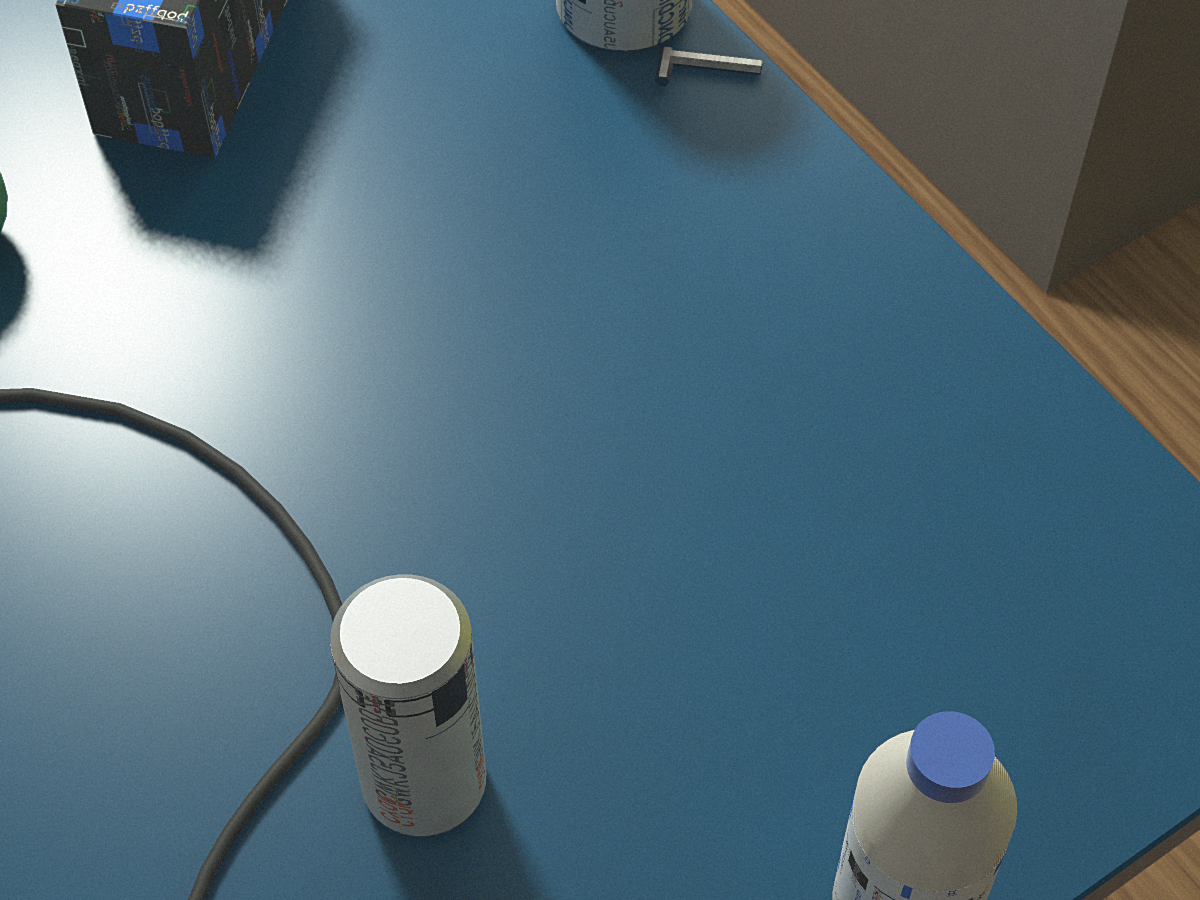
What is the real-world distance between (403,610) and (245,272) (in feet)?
1.041

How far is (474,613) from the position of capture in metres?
0.962

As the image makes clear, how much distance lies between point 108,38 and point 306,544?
0.279 meters

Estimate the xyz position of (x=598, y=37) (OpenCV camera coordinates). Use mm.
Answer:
(-1, -220, 1144)

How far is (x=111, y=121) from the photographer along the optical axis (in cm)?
110.8

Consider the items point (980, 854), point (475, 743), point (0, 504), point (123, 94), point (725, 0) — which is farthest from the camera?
point (725, 0)

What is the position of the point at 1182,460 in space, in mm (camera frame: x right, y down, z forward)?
(545, 10, 2009)

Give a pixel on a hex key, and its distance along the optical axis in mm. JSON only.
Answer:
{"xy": [702, 62], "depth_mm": 1142}

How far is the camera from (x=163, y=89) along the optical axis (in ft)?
3.530

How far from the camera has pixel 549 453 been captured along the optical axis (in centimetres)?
101.0

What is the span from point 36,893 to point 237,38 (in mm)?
455

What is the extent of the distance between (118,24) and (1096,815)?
0.588m

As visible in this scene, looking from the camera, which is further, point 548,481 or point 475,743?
point 548,481

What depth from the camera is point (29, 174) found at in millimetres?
1106

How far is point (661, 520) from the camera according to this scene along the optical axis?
0.990 metres

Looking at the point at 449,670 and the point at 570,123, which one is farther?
the point at 570,123

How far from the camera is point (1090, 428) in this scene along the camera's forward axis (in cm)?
101.8

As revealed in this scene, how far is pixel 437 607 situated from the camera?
81.0cm
